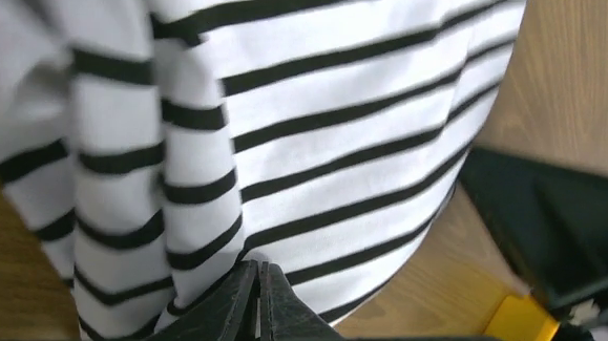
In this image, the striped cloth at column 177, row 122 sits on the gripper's left.
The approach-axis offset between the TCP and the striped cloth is 0.007 m.
